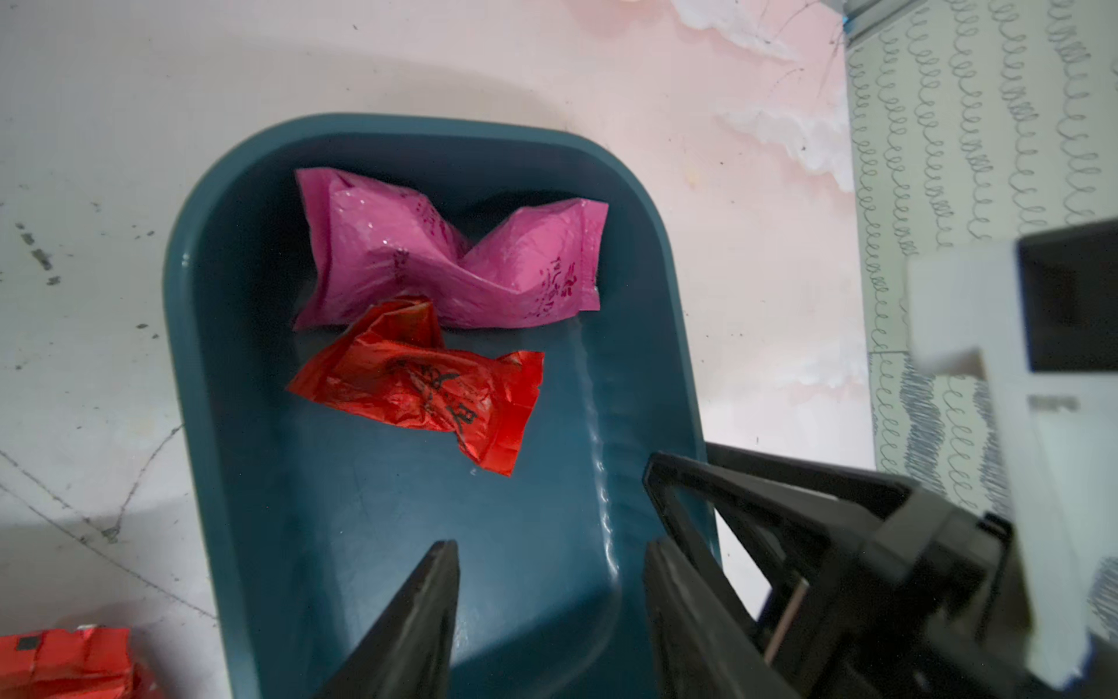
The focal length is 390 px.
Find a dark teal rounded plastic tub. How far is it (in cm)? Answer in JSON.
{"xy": [181, 339], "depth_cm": 9.5}
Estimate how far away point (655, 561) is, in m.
0.09
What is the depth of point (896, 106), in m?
0.41
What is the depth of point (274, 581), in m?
0.12
